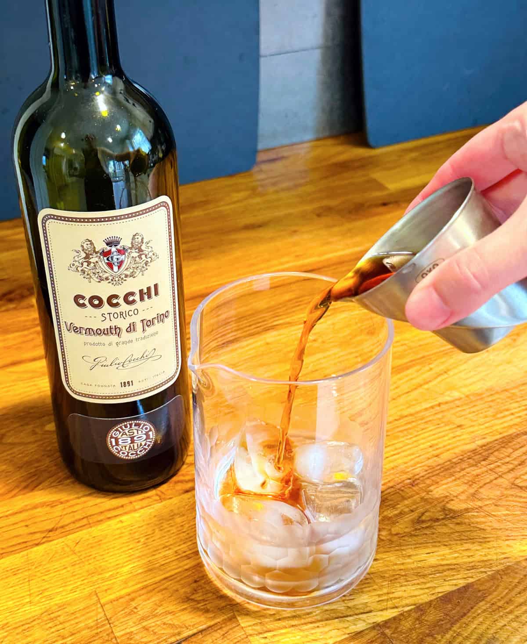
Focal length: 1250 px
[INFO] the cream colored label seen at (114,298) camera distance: 61.2 cm
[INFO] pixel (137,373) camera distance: 63.6 cm
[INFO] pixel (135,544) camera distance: 64.6 cm
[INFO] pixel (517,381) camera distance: 75.6 cm
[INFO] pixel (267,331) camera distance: 69.3 cm
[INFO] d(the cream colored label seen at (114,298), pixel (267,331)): 11.2 cm
